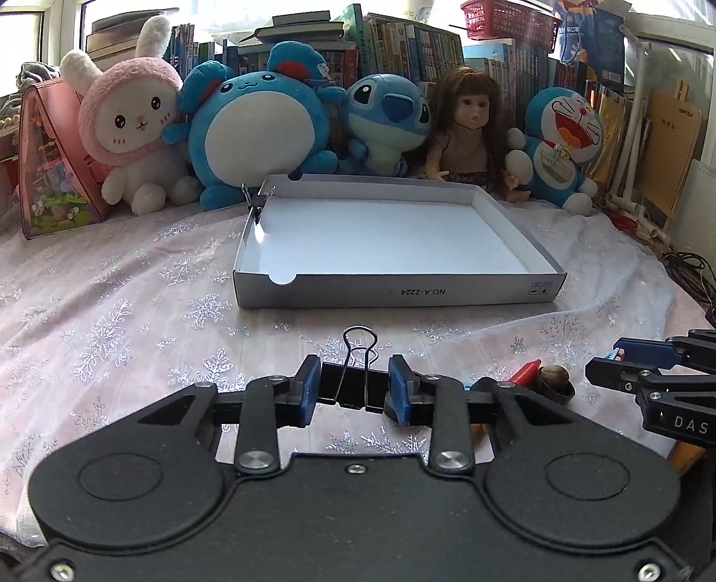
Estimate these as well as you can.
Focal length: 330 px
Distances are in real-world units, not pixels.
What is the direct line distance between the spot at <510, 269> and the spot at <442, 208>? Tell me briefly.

roughly 14.8 cm

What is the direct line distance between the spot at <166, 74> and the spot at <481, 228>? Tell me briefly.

roughly 47.0 cm

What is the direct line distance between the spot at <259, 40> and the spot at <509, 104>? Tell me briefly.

roughly 49.0 cm

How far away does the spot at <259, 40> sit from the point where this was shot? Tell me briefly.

Roughly 43.2 cm from the viewpoint.

